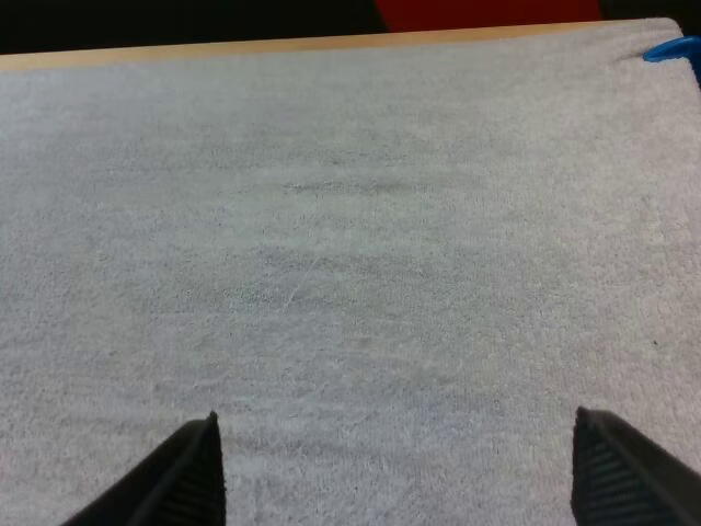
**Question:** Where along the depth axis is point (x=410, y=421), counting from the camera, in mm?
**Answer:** 371 mm

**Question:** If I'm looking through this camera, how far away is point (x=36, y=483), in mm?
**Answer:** 377 mm

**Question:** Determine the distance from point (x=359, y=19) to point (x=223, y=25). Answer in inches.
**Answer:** 8.2 in

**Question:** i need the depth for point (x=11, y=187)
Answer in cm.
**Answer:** 59.1 cm

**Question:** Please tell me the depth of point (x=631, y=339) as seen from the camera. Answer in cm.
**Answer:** 38.8 cm

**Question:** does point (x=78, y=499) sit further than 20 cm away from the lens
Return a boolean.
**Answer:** true

